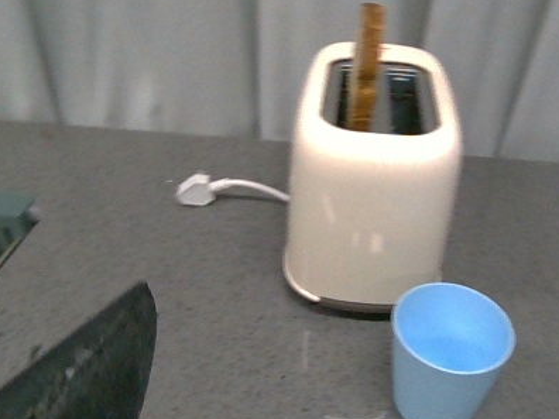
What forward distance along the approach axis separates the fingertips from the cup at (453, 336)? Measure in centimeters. 23
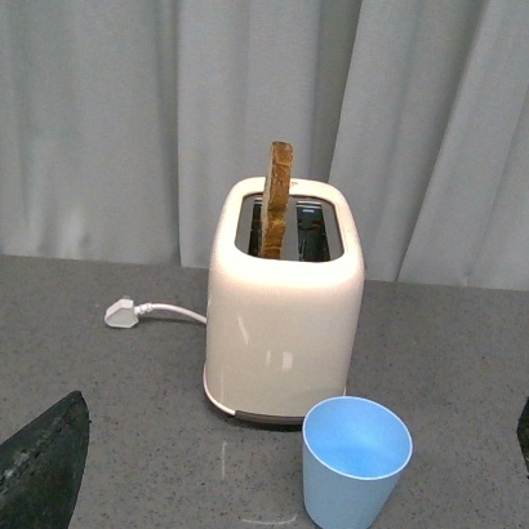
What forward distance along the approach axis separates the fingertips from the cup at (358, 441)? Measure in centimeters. 23
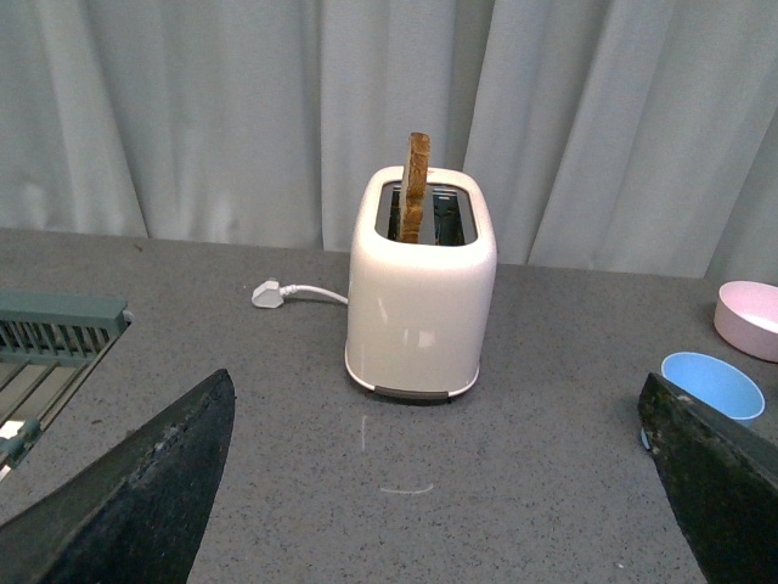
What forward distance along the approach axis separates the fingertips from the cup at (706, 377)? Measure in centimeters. 27
